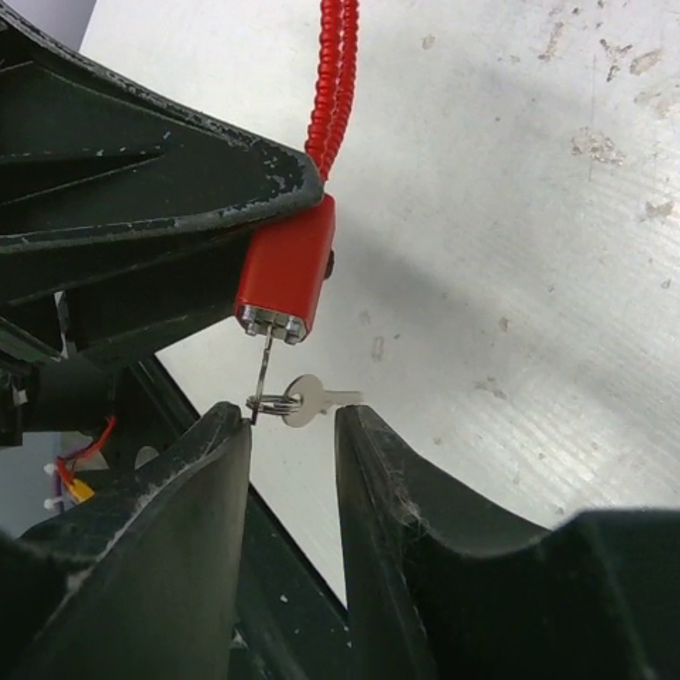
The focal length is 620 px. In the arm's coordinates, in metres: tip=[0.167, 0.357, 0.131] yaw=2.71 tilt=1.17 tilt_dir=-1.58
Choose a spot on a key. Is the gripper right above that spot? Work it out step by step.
Key: pixel (313, 400)
Going straight down, the gripper lands at: (296, 414)
Offset right in the picture ≈ 0.003 m
Offset up in the picture ≈ 0.003 m
Picture right, in the arm's axes = (cos(yaw), sin(yaw)) = (cos(2.71), sin(2.71)) = (-0.908, 0.418)
Picture up, in the arm's axes = (-sin(yaw), cos(yaw)) = (-0.418, -0.908)
Move = offset right × picture right + offset up × picture up = 0.003 × (-0.908, 0.418) + 0.003 × (-0.418, -0.908) = (-0.004, -0.001) m
Target = tip + move = (0.167, 0.357) + (-0.004, -0.001) = (0.163, 0.356) m
Length of the move = √((-0.004)² + (-0.001)²) = 0.004 m
Lined up (within 0.02 m)? 0.004 < 0.02, so yes
